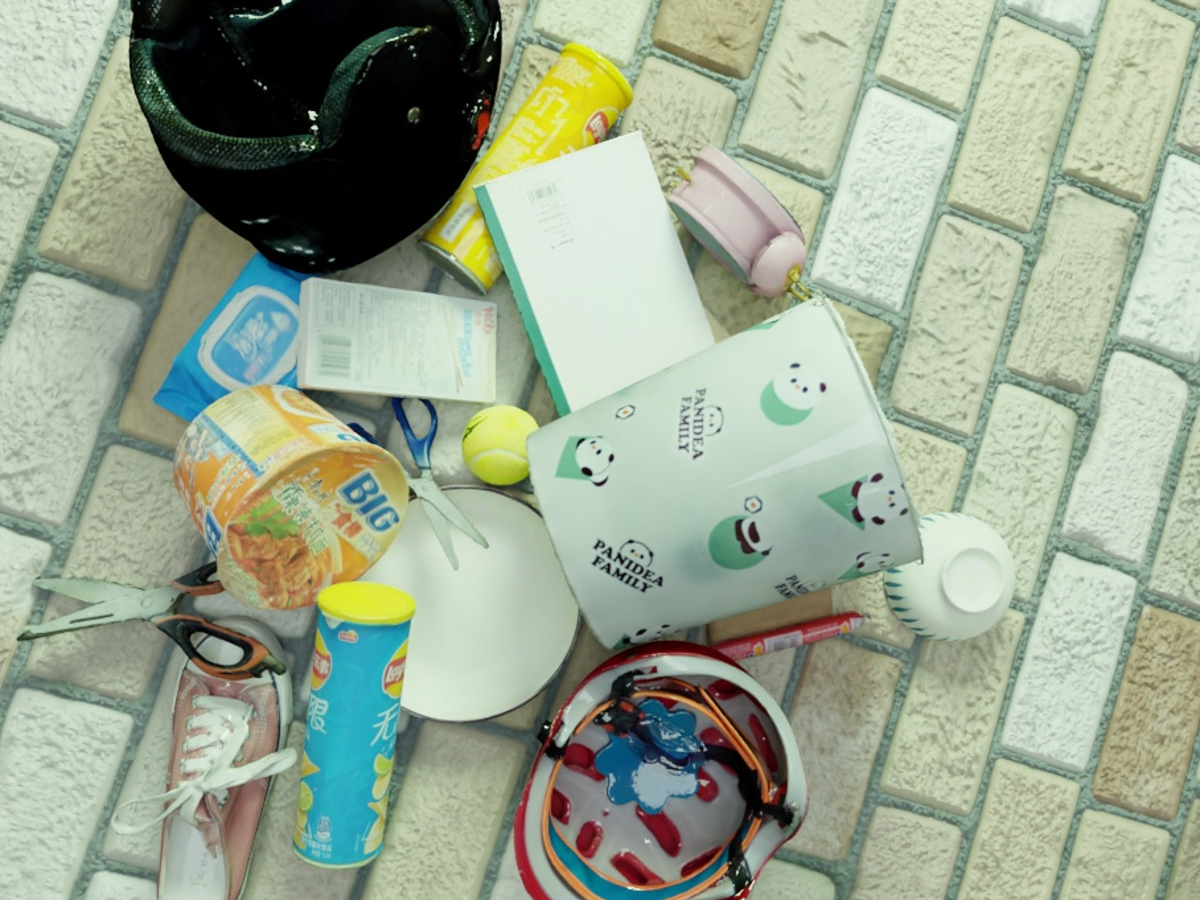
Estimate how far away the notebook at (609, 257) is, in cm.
99.4
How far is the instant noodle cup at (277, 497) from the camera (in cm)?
91.0
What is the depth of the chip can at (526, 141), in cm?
100.1
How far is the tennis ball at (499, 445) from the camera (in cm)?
99.1
